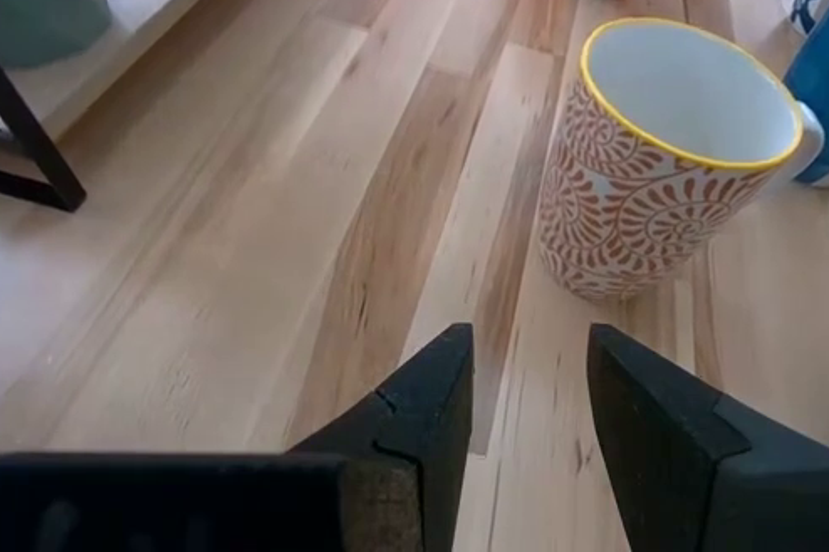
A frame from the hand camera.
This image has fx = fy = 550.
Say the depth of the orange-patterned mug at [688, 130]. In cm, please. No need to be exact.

approximately 25 cm

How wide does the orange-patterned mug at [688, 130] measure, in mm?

approximately 112 mm

